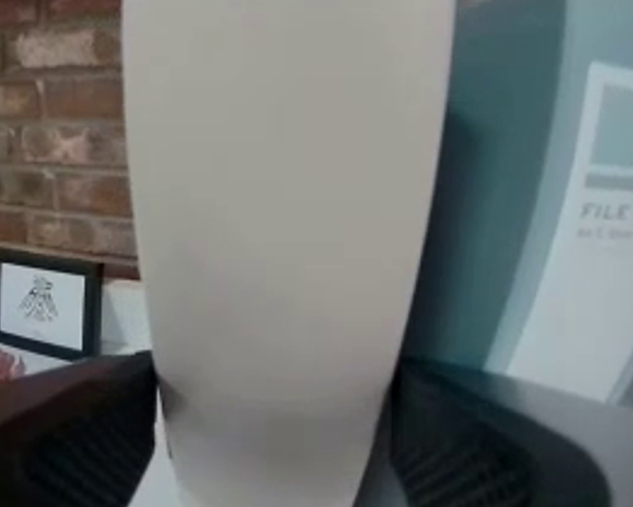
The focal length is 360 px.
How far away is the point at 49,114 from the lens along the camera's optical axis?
34.6 cm

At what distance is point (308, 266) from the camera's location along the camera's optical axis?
6.9 cm

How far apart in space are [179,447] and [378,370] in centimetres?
5.9

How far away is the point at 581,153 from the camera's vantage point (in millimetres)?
67

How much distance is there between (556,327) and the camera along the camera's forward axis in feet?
0.287

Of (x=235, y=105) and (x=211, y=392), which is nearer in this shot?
(x=235, y=105)

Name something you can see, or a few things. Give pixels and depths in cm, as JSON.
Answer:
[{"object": "upright folder", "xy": [281, 170], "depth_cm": 6.1}, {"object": "box", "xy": [605, 213], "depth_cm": 7.4}]

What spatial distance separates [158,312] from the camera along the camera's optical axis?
0.074m

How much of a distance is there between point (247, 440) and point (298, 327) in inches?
1.60

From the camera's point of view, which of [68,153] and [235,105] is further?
[68,153]

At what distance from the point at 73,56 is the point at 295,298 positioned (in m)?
0.427

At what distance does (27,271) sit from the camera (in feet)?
1.129

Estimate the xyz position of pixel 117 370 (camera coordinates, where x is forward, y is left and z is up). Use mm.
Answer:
(79, 46, -29)

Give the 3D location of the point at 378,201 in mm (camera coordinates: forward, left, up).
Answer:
(64, -11, 9)

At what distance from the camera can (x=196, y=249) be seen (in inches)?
2.65

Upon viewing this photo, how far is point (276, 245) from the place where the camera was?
0.067m

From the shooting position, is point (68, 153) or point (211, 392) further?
point (68, 153)
